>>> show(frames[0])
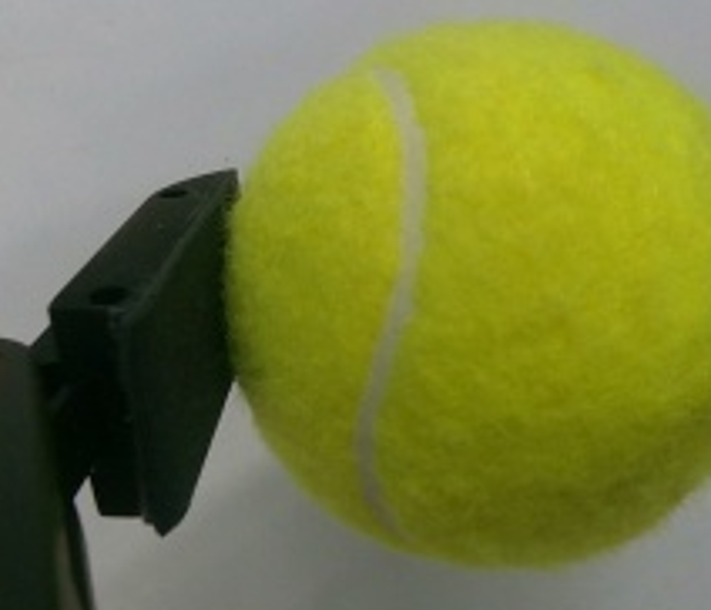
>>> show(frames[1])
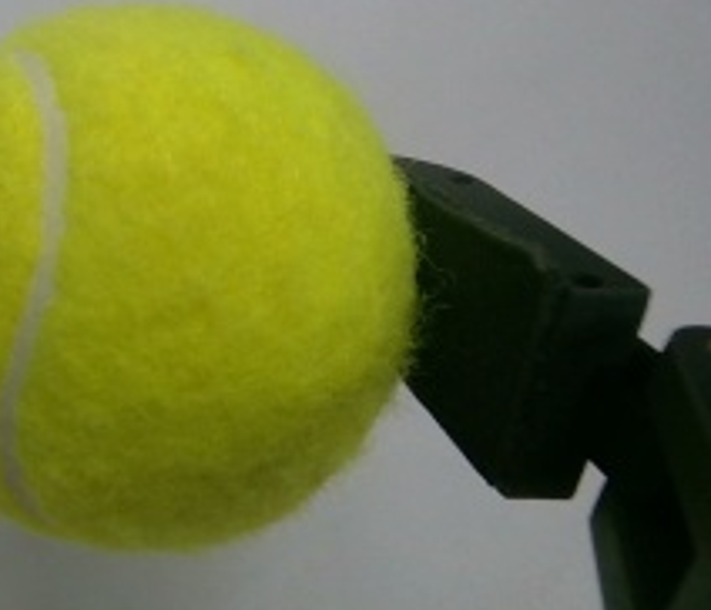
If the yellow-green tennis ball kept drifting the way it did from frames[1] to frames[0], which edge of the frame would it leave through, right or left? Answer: right
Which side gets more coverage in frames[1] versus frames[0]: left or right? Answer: right
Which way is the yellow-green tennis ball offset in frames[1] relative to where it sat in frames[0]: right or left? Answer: left
